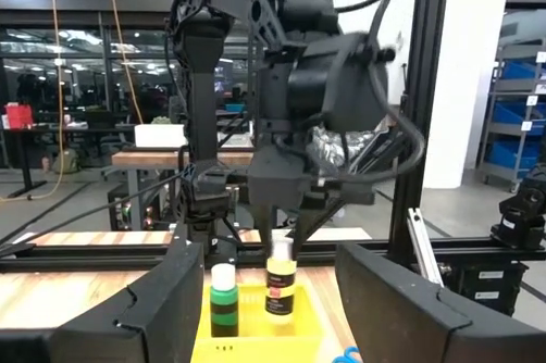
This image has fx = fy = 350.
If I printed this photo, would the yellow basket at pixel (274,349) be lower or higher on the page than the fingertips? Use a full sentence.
In the photo, the yellow basket at pixel (274,349) appears lower than the fingertips.
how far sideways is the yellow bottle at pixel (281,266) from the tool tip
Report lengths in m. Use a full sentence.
I need to move sideways to line up with the yellow bottle at pixel (281,266), and the move is 0.031 metres to the right.
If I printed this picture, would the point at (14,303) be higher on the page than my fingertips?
No.
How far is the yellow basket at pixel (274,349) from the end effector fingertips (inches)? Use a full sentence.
The separation between the fingertips and the yellow basket at pixel (274,349) measures 11.4 inches.
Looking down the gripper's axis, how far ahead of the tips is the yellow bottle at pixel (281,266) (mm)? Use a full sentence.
Along the tool axis, the yellow bottle at pixel (281,266) sits beyond the tool tip by 253 millimetres.
